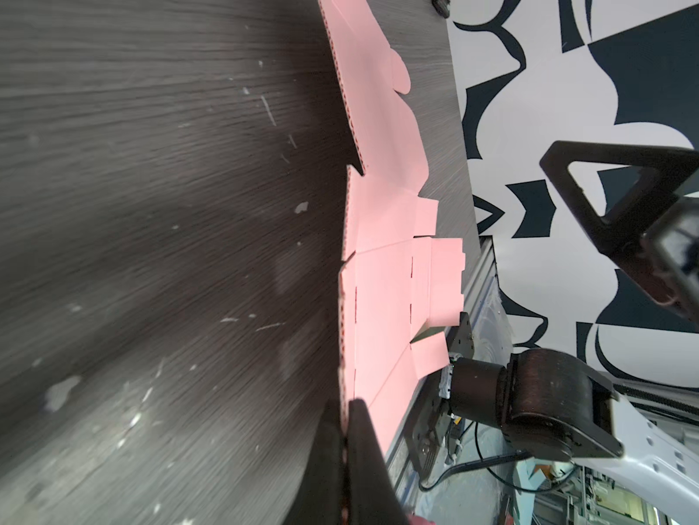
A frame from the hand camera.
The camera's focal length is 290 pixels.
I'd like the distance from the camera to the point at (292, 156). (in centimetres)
18.5
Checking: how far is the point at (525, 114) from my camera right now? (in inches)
18.1
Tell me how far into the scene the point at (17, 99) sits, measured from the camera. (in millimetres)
92
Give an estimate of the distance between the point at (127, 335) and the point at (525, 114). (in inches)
22.0
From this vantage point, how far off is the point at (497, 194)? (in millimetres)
536
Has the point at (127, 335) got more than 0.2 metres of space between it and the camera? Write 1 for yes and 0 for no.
0
